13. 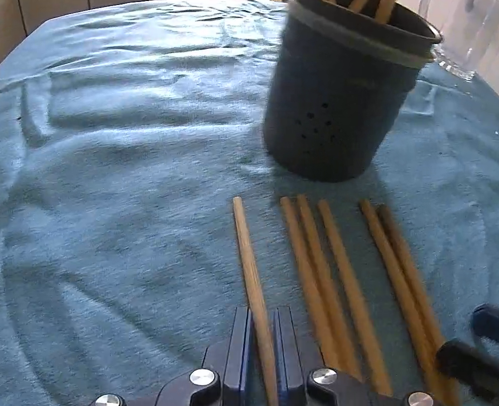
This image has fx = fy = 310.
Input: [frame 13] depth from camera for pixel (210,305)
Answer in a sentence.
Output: I'd estimate 5.1 inches.
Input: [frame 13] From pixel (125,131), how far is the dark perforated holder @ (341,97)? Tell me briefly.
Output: Straight line: 5.4 inches.
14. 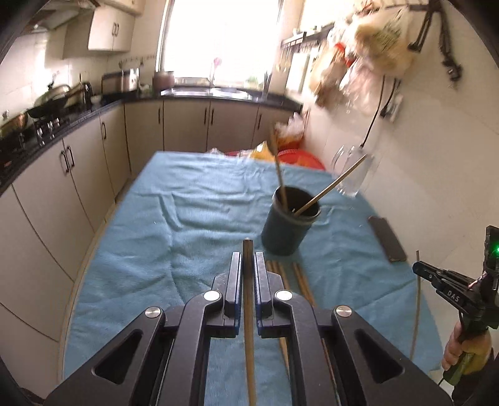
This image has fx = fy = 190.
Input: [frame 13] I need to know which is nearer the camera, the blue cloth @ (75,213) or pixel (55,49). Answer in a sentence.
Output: The blue cloth @ (75,213) is nearer the lens.
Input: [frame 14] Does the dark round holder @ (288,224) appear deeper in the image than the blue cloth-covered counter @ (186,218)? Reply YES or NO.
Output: NO.
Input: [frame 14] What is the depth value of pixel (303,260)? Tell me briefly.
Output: 13.5 inches, roughly.
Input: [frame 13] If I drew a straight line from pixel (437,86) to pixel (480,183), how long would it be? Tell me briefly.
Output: Close to 6.4 inches.
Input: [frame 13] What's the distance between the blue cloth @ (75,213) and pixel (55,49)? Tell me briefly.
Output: Around 10.3 inches.
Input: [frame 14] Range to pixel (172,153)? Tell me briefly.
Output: About 22.5 inches.
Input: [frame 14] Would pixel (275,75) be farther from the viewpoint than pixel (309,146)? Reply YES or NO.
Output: YES.
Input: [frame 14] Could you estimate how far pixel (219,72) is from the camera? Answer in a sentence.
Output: It's about 63.4 inches away.
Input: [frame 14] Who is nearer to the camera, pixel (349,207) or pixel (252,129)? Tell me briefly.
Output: Pixel (349,207), it seems.
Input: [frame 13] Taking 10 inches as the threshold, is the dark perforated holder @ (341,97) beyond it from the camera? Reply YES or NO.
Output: NO.
